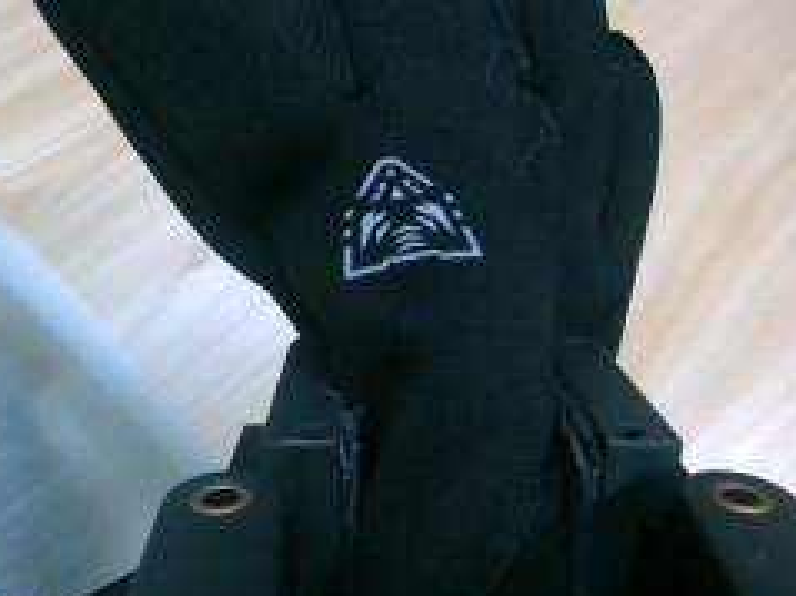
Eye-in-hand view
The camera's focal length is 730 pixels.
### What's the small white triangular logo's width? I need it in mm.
15

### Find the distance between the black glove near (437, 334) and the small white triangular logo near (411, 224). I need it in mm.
16

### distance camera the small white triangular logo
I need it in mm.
95

